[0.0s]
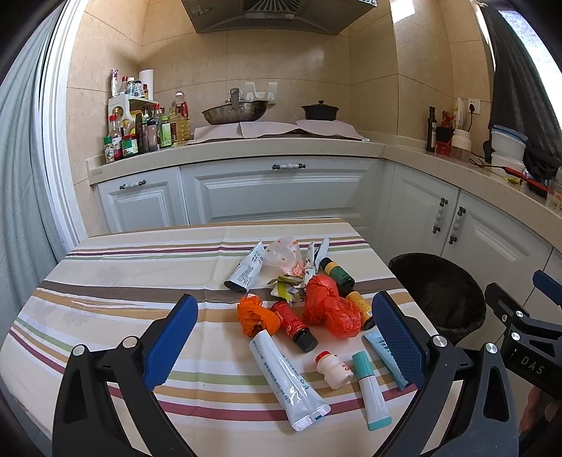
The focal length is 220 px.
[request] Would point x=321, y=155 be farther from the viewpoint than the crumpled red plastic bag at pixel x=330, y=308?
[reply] Yep.
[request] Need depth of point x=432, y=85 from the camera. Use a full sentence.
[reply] Looking through the camera, point x=432, y=85 is about 70.3 cm away.
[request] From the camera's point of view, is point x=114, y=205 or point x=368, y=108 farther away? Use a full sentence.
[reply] Of point x=368, y=108 and point x=114, y=205, the one with the larger depth is point x=368, y=108.
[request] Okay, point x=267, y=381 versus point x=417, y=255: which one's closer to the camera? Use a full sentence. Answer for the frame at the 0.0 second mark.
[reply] For point x=267, y=381 versus point x=417, y=255, closer to the camera is point x=267, y=381.
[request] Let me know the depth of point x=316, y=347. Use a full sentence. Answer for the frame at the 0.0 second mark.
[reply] Point x=316, y=347 lies at roughly 21.9 cm from the camera.
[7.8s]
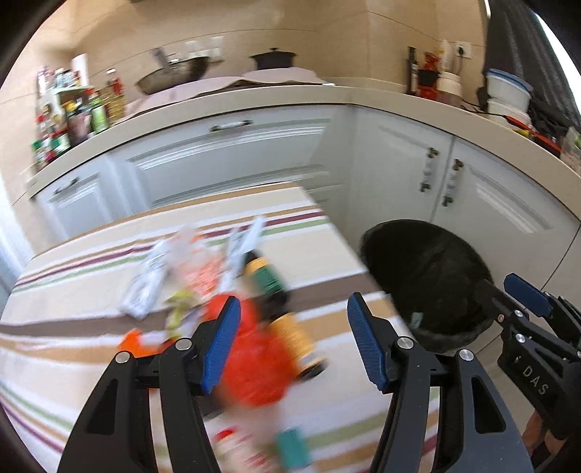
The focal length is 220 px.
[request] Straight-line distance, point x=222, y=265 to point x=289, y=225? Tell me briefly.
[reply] Straight-line distance, point x=222, y=265 to point x=289, y=225: 11.2 cm.
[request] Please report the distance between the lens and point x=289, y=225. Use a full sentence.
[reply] From the lens, point x=289, y=225 is about 30.2 cm away.
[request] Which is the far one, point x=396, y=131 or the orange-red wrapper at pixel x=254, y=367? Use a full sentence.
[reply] Of the two, point x=396, y=131 and the orange-red wrapper at pixel x=254, y=367, the farther is point x=396, y=131.
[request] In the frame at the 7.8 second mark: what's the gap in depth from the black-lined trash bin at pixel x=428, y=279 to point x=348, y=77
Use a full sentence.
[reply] The depth of point x=348, y=77 exceeds that of the black-lined trash bin at pixel x=428, y=279 by 31.4 cm.
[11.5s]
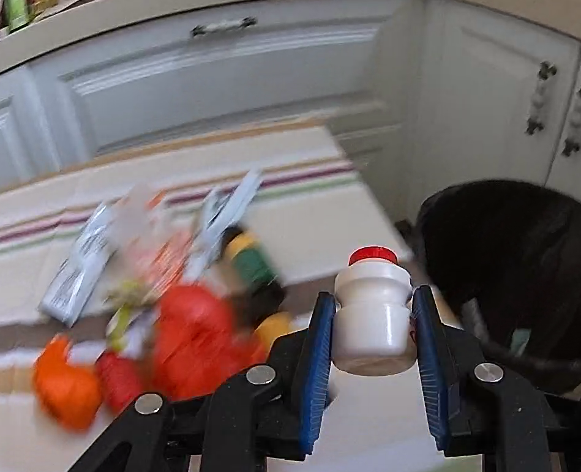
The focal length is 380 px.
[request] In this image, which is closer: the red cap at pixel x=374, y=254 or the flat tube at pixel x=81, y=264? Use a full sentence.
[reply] In the comparison between the red cap at pixel x=374, y=254 and the flat tube at pixel x=81, y=264, the closer to the camera is the red cap.
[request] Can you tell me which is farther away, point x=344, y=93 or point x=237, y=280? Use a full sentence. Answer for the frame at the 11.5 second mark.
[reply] Between point x=344, y=93 and point x=237, y=280, the greater distance from the camera belongs to point x=344, y=93.
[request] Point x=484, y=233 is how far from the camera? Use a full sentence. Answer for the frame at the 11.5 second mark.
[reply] Judging by eye, point x=484, y=233 is 43.9 cm from the camera.
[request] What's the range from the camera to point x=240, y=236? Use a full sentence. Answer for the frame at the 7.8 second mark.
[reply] The image puts point x=240, y=236 at a depth of 25.6 cm.
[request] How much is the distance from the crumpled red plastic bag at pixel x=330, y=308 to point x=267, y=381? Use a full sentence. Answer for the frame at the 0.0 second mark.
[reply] The direct distance between the crumpled red plastic bag at pixel x=330, y=308 and point x=267, y=381 works out to 10.3 cm.
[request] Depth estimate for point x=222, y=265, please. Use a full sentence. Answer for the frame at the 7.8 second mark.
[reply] The range from the camera to point x=222, y=265 is 23.0 cm.
